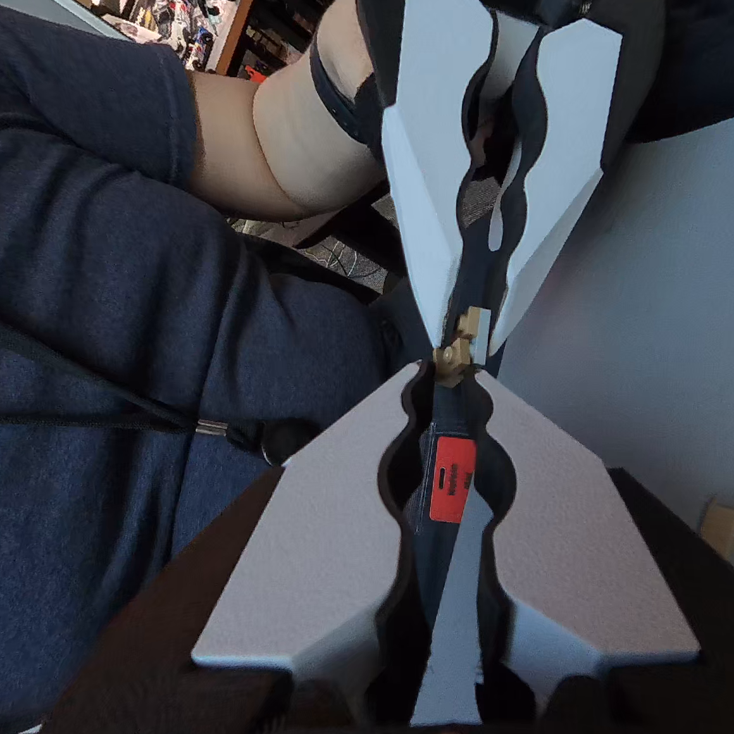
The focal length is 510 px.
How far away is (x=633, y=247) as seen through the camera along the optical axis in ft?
0.572

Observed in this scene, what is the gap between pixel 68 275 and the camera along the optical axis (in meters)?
0.302

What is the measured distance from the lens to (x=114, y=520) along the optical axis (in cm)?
27.6

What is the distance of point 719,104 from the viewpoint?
0.157 m

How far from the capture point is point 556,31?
146 mm

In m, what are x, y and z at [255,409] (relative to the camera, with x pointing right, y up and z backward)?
(-0.059, -0.027, -0.304)

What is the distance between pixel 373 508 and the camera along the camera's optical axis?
0.085 meters

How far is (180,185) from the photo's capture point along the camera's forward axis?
0.408m

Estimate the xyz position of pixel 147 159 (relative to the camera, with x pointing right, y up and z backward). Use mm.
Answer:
(-139, 135, -390)

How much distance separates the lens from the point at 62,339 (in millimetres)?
292

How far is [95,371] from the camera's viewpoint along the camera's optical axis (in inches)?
11.26
